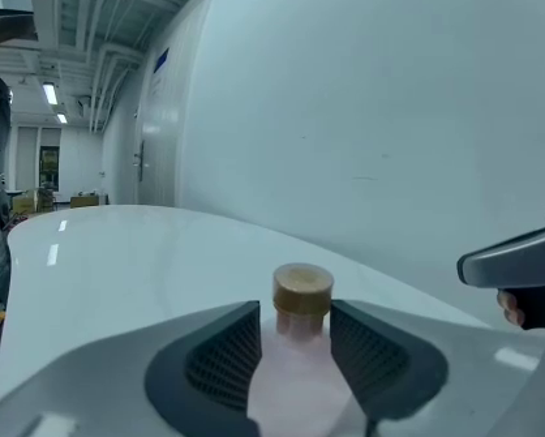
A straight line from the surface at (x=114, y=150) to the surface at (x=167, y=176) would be two hundred sixty-two centimetres long.
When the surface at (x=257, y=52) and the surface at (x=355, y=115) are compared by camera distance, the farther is the surface at (x=257, y=52).
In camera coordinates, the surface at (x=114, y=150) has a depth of two hundred sixty-two centimetres.
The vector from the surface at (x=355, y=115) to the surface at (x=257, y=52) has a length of forty-two centimetres.
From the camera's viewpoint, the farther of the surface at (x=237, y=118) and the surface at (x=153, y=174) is the surface at (x=153, y=174).
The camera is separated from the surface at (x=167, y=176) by one hundred three centimetres.
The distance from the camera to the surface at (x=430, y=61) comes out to twenty-four centimetres.
